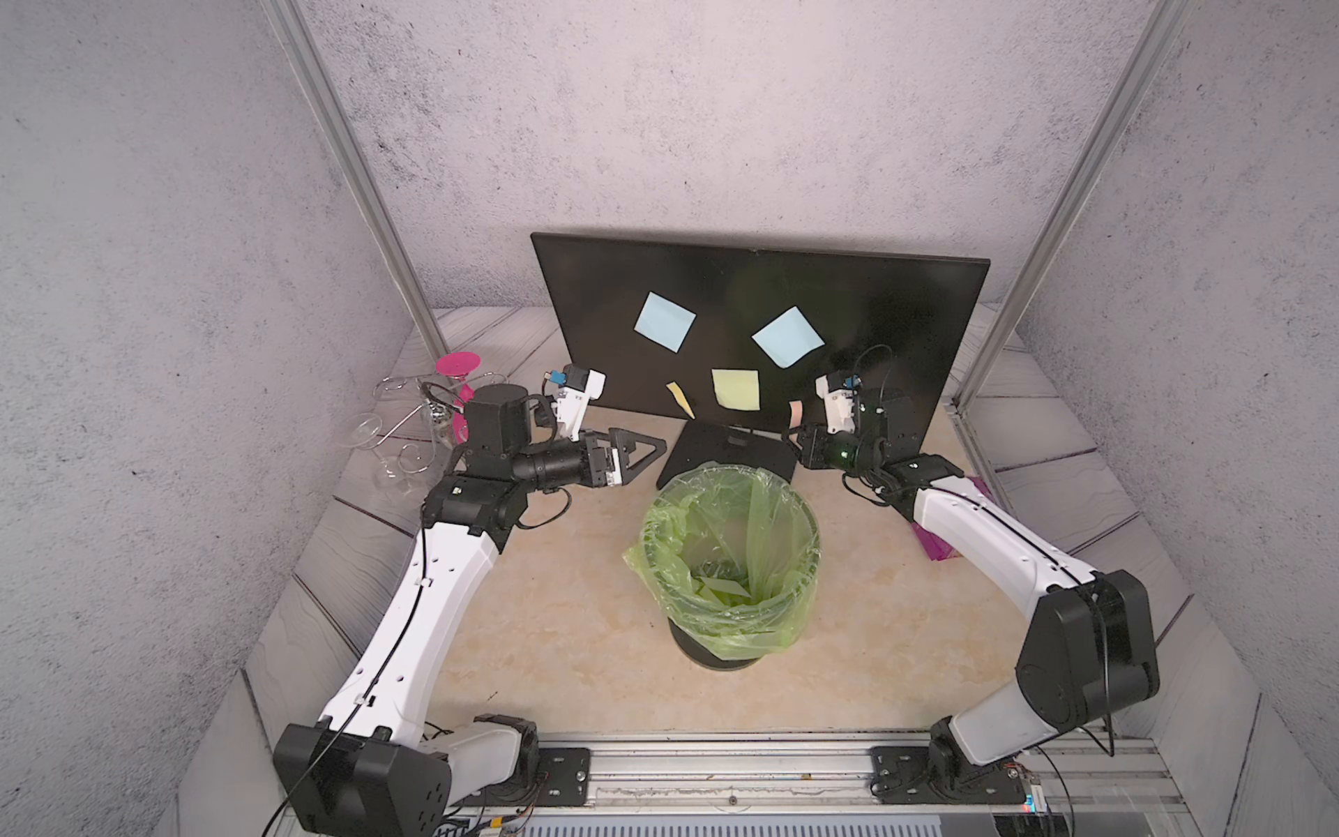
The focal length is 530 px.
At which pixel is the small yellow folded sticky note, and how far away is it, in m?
(676, 391), 0.921 m
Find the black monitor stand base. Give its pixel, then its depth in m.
(702, 443), 1.141 m
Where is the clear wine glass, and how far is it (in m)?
(412, 457), 0.779 m
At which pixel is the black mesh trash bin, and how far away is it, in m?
(730, 664), 0.848 m
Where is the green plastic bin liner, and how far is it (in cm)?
(731, 553), 87.5 cm
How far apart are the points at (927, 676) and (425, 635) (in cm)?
75.9
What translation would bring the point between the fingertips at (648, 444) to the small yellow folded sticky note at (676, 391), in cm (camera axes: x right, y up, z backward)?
3.1, 9.1, -23.3
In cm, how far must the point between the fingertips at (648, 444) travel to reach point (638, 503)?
9.6
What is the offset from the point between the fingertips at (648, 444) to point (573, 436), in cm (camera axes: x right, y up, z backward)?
-8.3, 1.0, 7.2
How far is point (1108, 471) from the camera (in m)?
0.85
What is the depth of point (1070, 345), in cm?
92.9
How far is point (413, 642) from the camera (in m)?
0.43
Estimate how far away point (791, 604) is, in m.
0.64
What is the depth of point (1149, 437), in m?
0.77
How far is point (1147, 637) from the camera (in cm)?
45.1
